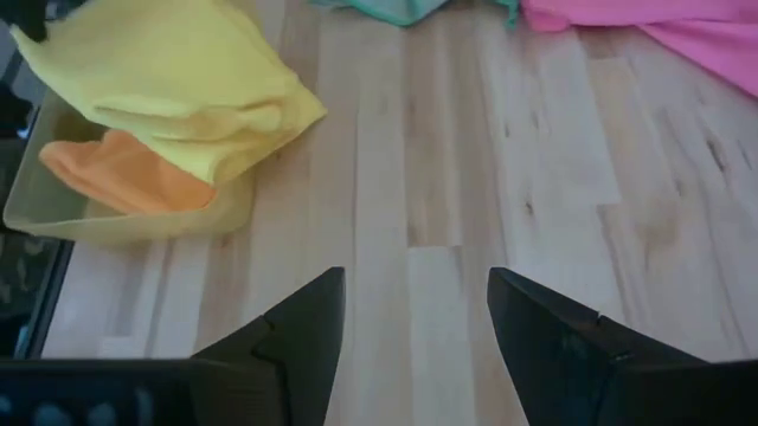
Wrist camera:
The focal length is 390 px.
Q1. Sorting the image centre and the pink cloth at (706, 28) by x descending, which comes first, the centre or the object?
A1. the object

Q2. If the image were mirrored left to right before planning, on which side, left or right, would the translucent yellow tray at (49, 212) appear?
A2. right

